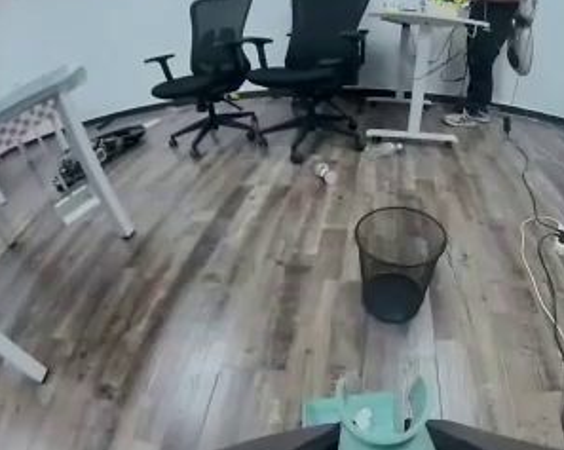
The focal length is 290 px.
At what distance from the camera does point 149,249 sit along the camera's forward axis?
1237 mm

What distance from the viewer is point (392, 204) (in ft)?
3.909

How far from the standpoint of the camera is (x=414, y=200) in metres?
1.195

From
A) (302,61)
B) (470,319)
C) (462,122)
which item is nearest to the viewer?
(470,319)

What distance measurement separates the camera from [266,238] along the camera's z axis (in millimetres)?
1143

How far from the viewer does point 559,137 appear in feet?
5.760

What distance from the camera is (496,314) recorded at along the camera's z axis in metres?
0.673

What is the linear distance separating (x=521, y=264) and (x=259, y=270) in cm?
96.8

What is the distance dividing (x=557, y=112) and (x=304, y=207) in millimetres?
2857

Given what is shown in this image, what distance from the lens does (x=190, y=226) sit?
1.304 meters

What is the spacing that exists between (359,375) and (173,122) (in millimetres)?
2701

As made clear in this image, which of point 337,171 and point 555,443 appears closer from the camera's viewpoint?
point 555,443

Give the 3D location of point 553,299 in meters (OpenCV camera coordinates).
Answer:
(0.895, 0.219, 0.652)

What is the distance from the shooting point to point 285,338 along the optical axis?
2.560 ft

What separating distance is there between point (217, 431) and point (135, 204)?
1.292m

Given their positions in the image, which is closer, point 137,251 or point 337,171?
point 137,251

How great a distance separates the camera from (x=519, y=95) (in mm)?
2091

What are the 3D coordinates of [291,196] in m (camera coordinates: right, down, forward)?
(0.041, -0.130, 1.349)

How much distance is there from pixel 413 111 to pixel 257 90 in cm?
181.4

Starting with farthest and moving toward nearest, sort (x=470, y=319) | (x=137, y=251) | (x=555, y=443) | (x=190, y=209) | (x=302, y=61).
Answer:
(x=302, y=61)
(x=190, y=209)
(x=137, y=251)
(x=470, y=319)
(x=555, y=443)

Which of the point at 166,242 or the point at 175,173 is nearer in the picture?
the point at 166,242

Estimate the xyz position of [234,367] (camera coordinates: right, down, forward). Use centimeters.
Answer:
(-14.6, 37.8, 74.3)

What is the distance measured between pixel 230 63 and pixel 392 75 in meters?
1.471
